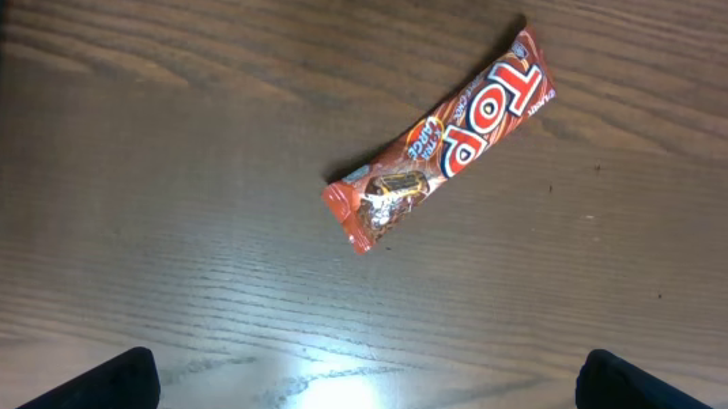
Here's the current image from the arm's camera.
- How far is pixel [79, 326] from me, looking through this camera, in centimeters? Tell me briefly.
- Pixel [79, 326] sits 29.8 centimeters from the camera.
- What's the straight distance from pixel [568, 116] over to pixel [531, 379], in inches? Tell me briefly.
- The 3D distance between pixel [568, 116] and pixel [531, 379] comes to 7.9 inches.
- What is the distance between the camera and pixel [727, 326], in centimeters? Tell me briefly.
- The range from the camera to pixel [727, 326] is 34.5 centimeters.
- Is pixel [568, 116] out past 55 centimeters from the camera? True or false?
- False
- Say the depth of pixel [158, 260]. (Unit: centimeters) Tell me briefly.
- Relative to the camera, pixel [158, 260] sits at a depth of 29.8 centimeters.
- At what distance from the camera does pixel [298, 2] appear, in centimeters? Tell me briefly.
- Along the camera's viewing axis, pixel [298, 2] is 28.8 centimeters out.
